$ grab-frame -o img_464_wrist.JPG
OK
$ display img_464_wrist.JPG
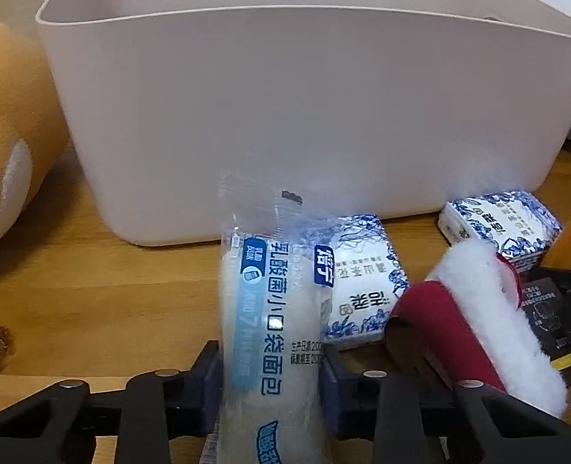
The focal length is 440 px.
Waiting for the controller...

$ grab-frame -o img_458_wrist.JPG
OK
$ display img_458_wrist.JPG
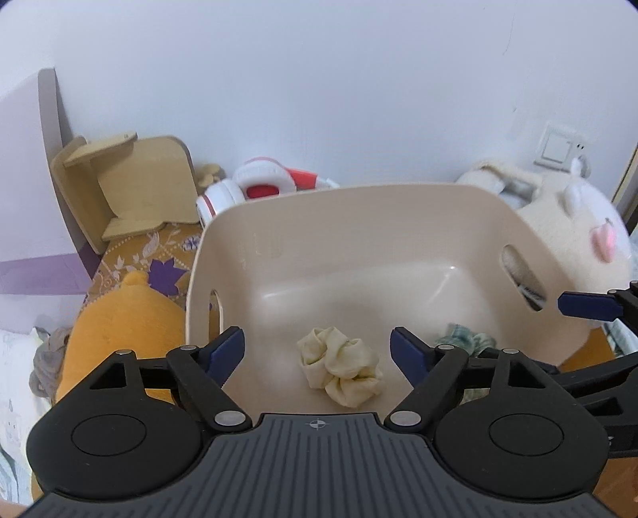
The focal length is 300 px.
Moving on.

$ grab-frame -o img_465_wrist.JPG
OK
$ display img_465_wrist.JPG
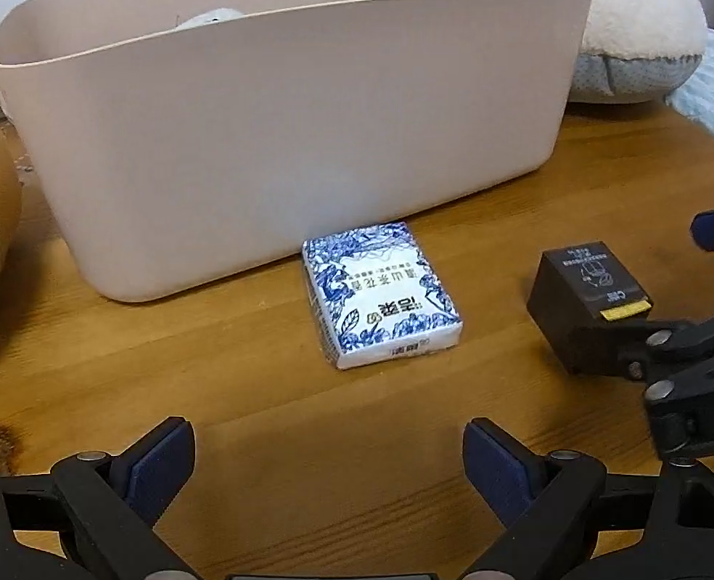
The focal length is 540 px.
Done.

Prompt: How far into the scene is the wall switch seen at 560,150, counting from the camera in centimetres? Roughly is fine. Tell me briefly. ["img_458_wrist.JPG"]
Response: Depth: 39cm.

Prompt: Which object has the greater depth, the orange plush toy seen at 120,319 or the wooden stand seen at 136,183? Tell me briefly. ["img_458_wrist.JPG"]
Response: The more distant is the wooden stand.

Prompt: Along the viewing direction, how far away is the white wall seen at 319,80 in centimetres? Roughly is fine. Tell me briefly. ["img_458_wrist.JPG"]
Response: It's about 32cm away.

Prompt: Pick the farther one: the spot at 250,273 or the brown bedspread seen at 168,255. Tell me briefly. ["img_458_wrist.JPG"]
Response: It would be the brown bedspread seen at 168,255.

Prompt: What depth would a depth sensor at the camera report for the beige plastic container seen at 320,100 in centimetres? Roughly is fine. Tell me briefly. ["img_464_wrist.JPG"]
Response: Approximately 16cm.

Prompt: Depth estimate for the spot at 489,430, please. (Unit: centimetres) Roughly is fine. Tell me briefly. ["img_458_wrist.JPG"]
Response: I'd estimate 5cm.

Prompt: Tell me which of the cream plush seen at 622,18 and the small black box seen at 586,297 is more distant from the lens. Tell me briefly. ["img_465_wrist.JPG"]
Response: Looks like the cream plush.

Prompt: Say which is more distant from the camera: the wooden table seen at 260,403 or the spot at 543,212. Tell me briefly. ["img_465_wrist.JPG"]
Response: It would be the spot at 543,212.

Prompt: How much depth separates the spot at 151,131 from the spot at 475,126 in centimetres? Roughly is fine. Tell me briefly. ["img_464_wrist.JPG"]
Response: The spot at 475,126 is farther by 3cm.

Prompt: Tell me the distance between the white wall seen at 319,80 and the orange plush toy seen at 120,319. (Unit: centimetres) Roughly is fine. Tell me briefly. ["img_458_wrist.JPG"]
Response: 34cm

